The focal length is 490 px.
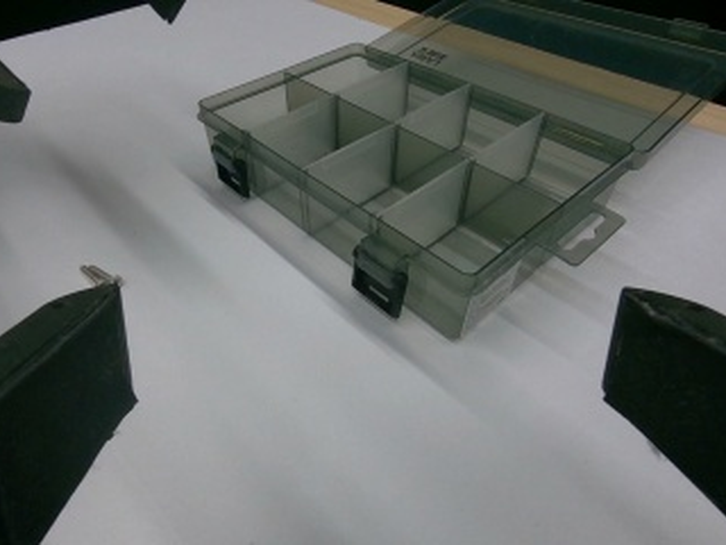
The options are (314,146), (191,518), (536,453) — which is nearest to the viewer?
(191,518)

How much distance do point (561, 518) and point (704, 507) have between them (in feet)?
0.155

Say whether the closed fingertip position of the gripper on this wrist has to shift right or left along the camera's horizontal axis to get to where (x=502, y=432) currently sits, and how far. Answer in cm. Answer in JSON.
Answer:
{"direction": "right", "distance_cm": 5.1}

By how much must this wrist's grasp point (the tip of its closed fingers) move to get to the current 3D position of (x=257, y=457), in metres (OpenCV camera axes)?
(-0.038, 0.060, 0.061)

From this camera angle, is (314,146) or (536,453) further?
(314,146)

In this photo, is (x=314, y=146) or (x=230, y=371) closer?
(x=230, y=371)

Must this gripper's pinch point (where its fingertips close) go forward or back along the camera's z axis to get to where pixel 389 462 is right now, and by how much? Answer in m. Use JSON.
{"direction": "forward", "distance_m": 0.063}

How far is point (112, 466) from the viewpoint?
6.68 inches

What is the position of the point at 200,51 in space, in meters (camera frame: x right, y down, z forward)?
(-0.148, -0.201, 0.436)

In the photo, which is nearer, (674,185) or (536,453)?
(536,453)

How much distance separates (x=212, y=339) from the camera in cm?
21.0

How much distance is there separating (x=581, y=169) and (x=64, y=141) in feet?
1.079

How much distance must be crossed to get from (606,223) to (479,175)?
5.8cm

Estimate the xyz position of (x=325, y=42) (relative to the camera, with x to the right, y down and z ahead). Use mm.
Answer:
(-35, -211, 448)

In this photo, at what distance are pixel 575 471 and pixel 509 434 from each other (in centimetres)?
2.4

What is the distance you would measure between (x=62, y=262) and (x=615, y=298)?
0.886 ft

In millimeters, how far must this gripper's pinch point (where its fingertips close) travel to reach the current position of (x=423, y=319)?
109

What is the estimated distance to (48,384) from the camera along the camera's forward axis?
6.2cm

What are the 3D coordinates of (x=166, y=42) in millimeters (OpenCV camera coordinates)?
(-186, -218, 450)

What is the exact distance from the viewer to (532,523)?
16.3 centimetres

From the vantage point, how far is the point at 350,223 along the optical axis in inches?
8.65

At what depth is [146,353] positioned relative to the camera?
20.4 centimetres

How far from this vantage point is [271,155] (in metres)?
0.239

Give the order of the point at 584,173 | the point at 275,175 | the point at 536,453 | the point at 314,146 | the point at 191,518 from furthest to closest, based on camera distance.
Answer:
the point at 314,146
the point at 584,173
the point at 275,175
the point at 536,453
the point at 191,518

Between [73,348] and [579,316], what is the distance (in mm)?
208

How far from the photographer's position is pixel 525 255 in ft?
0.672

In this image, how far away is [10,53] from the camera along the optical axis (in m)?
0.433
